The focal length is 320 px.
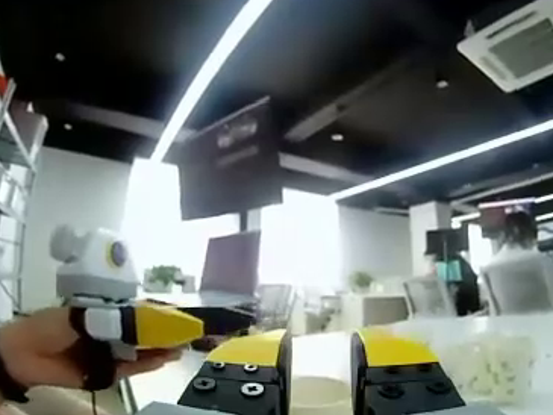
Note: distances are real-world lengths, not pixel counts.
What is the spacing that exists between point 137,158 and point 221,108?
2.292 metres

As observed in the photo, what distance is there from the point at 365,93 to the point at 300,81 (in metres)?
0.714

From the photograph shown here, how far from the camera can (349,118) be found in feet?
12.263

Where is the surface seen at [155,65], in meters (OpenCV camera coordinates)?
(-1.297, -1.436, 2.939)

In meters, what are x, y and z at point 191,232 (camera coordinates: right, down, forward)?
(-1.379, 0.410, 5.081)

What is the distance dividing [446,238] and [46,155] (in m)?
6.129

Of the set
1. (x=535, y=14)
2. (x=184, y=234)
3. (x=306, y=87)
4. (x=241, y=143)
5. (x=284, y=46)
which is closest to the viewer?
(x=241, y=143)

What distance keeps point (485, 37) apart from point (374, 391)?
2.579m

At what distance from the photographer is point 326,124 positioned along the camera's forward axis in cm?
391.5

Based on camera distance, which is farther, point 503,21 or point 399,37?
point 399,37

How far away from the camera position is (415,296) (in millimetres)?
2219

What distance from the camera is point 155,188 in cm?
516.3

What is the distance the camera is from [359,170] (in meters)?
5.172

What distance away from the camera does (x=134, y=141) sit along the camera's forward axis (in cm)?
459.6

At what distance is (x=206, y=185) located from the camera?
1307 millimetres

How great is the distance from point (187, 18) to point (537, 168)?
213.12 inches

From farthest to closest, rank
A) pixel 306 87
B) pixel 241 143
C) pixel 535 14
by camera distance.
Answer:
pixel 306 87 > pixel 535 14 > pixel 241 143

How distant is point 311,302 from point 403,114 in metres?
2.958

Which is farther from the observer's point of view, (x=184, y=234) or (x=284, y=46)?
(x=184, y=234)

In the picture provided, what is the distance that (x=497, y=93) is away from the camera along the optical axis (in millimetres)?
2732

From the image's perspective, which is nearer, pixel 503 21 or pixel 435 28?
pixel 503 21

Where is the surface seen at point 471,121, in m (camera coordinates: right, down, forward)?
(2.424, -1.061, 3.373)

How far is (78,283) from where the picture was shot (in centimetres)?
24.9
